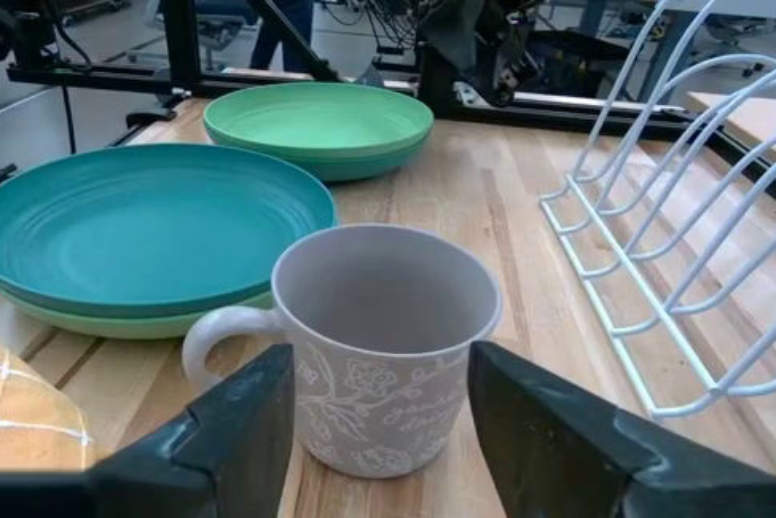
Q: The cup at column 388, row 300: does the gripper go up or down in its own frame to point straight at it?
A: down
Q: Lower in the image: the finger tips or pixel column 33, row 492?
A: pixel column 33, row 492
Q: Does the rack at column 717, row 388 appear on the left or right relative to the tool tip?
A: right
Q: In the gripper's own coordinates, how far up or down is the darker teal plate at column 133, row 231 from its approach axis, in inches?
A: 2.0 down
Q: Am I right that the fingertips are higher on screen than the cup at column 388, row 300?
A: no
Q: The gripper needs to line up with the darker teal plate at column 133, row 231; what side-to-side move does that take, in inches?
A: 6.9 left
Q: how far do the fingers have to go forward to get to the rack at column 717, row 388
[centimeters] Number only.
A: 15.4
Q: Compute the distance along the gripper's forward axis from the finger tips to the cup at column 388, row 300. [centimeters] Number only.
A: 18.2
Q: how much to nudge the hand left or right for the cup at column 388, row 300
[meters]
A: 0.022 right
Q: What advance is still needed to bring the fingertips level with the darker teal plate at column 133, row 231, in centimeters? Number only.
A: 31.9
